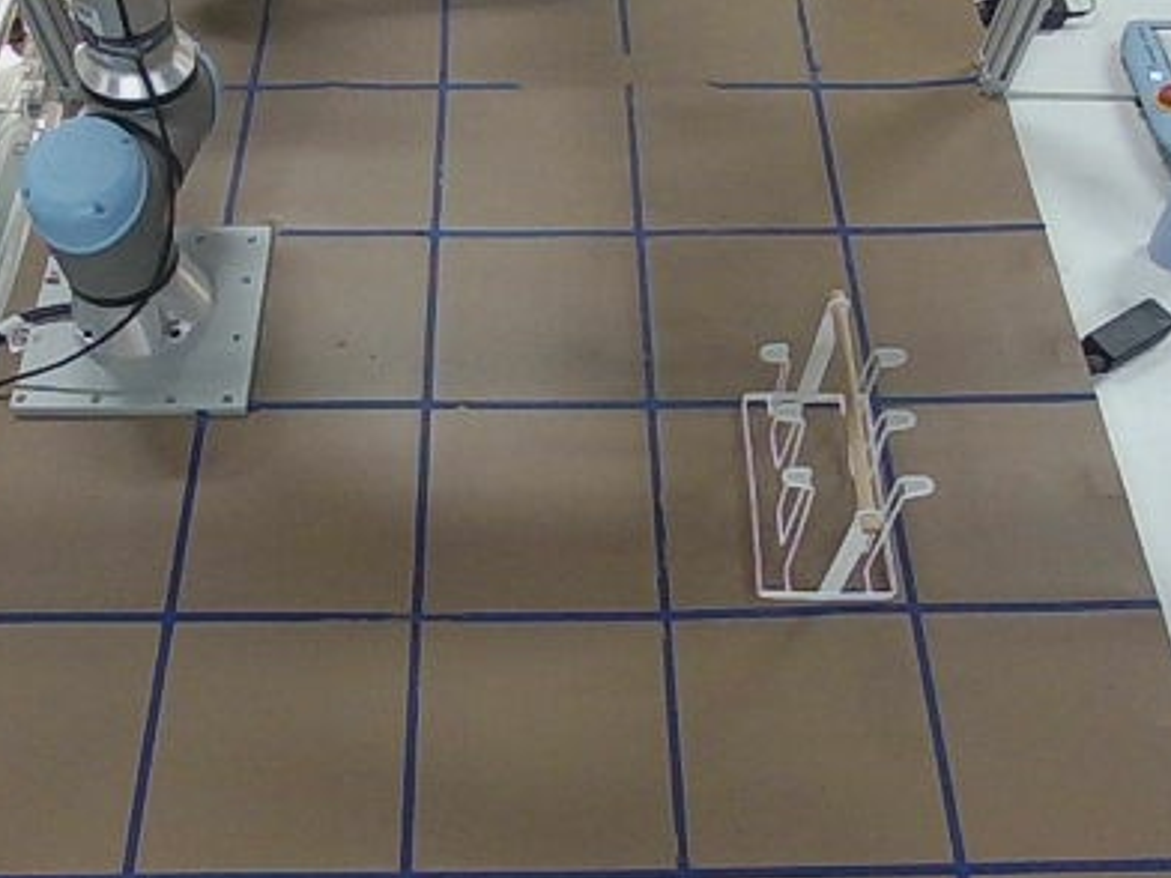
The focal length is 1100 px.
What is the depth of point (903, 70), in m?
1.429
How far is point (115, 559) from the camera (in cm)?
109.0
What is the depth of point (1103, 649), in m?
1.038
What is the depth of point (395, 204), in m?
1.321
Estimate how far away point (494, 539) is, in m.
1.099
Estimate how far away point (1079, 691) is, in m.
1.018
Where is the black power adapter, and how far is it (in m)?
(1136, 327), 1.291 m
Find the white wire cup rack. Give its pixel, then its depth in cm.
(825, 503), 111.3 cm
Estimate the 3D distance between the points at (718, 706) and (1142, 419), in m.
0.635
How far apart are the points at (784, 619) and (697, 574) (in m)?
0.092
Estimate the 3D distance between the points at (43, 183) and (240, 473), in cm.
33.1
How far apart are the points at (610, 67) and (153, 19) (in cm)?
62.8
